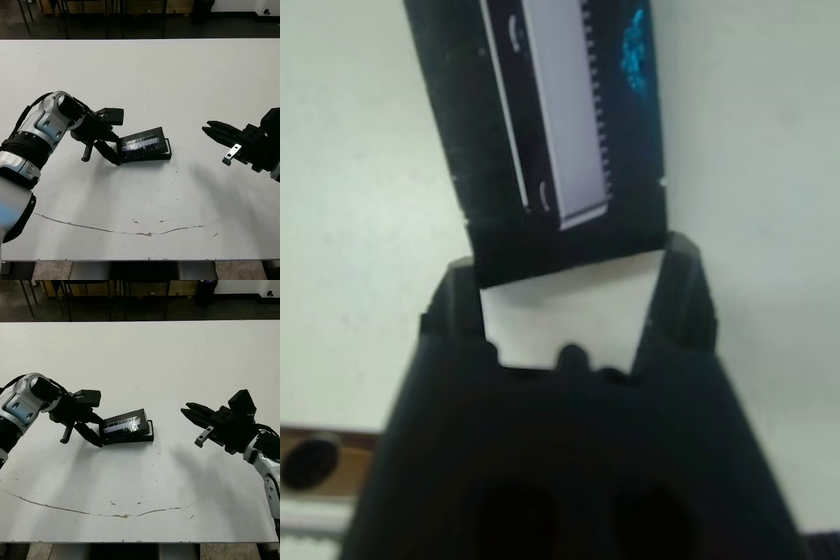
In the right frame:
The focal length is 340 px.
Operator: please estimate depth for the lid at (560, 129)
Report lengths in m. Format: JSON
Robot: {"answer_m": 0.091}
Operator: How far from the lid at (560, 129) is the point at (355, 297), in m? Format: JSON
Robot: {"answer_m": 0.098}
Operator: How far is the point at (659, 202) from me, looking through this camera, in m? Format: JSON
Robot: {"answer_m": 0.101}
Operator: How far from the point at (659, 202) is the point at (723, 204), in m? Format: JSON
Robot: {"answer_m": 0.034}
Operator: What is the depth value of the point at (386, 96), in m? Format: JSON
Robot: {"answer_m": 0.125}
